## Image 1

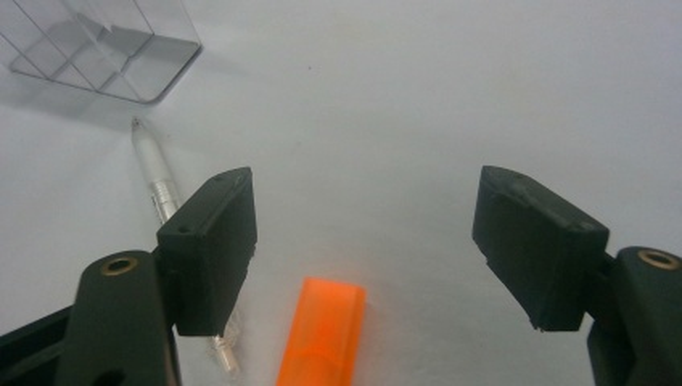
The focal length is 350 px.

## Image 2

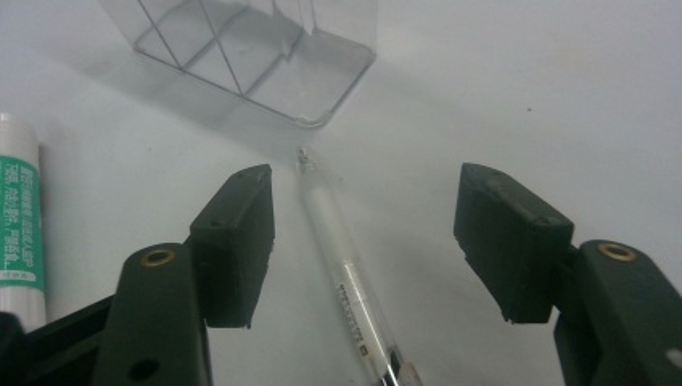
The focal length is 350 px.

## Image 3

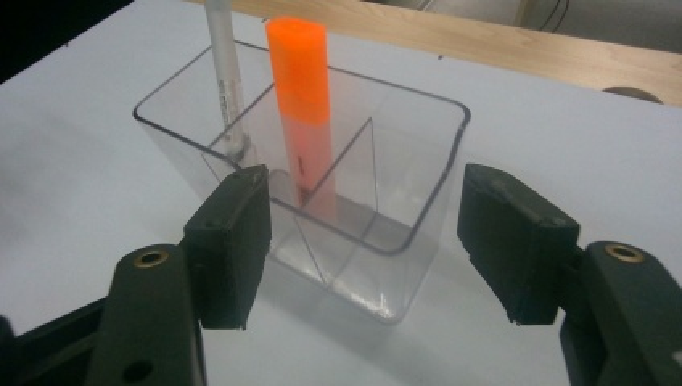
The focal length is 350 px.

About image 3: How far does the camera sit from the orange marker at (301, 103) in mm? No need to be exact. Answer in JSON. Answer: {"value_mm": 150}
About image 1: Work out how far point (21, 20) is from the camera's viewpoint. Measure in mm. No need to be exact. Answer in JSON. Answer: {"value_mm": 177}
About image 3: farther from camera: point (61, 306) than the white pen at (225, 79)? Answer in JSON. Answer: {"value": true}
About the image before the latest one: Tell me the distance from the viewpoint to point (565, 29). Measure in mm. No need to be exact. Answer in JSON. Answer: {"value_mm": 180}
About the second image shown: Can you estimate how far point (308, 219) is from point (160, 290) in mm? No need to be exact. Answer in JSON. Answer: {"value_mm": 80}
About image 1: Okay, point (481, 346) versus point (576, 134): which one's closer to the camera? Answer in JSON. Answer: {"value": "point (481, 346)"}
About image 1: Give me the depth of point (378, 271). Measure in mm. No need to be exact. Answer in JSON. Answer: {"value_mm": 148}
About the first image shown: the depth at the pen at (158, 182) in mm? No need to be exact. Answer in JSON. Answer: {"value_mm": 177}
